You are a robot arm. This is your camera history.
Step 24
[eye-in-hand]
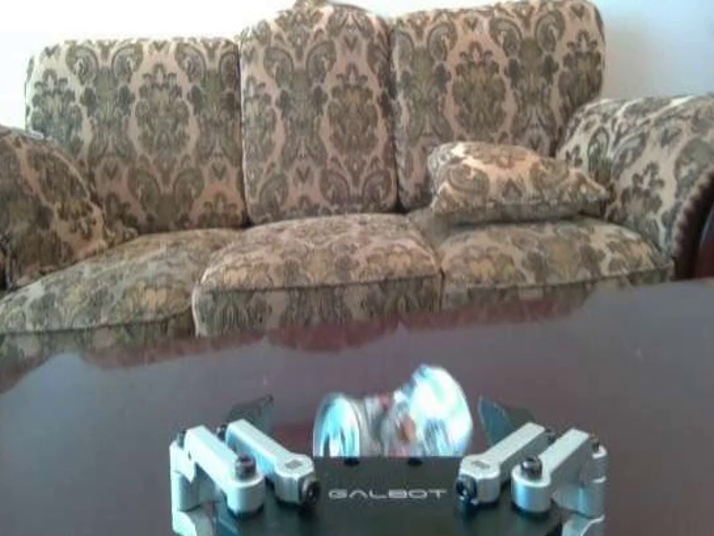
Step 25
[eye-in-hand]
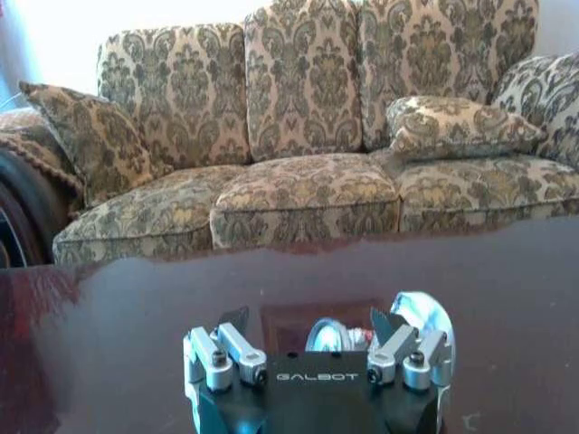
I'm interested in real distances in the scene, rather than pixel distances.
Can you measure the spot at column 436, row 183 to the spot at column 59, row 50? Approx. 210.6 cm
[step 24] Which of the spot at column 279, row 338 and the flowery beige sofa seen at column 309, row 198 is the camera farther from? The flowery beige sofa seen at column 309, row 198
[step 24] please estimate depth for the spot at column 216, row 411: Approx. 44.9 cm
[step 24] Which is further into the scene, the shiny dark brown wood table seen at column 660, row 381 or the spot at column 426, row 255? The spot at column 426, row 255
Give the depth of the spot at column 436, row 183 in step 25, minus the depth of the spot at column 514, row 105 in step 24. -62.6 cm
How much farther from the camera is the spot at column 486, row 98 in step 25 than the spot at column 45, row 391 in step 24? 75.4 cm
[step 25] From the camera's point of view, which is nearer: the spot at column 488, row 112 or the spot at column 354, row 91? The spot at column 488, row 112
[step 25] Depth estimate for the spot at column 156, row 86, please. Approx. 140.5 cm
